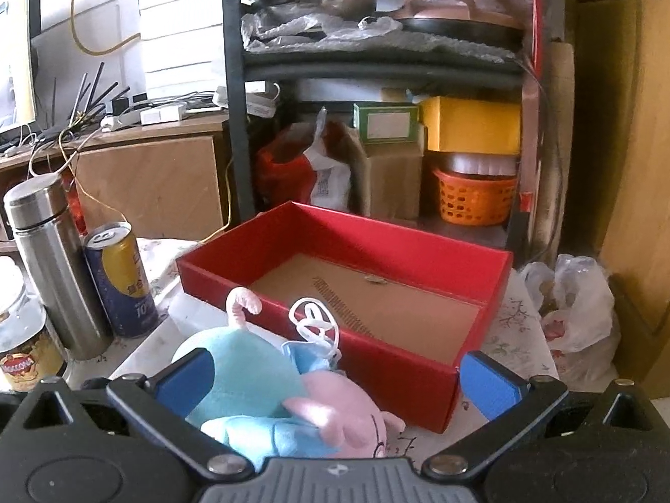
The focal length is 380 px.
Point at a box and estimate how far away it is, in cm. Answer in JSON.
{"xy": [386, 173], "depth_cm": 77.0}
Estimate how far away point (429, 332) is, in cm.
35.6
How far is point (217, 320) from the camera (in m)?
0.277
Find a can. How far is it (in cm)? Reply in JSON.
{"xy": [111, 248], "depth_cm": 29.7}
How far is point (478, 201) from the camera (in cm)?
78.2
